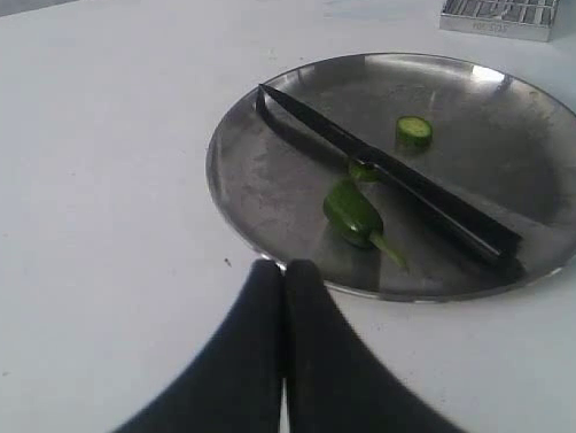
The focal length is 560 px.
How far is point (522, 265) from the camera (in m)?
0.301
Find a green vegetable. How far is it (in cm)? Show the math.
Location: (350, 213)
Opposite edges: (350, 242), (382, 217)
Size in pixels = sqrt((382 - 350)^2 + (242 - 217)^2) = 41 px
Real size: about 2.4 cm
Depth = focal length * real size / size in pixels = 560 * 2.4 / 41 = 32.8 cm
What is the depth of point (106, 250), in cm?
33.4
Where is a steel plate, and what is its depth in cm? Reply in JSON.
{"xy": [511, 149], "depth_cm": 38.6}
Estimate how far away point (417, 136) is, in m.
0.396
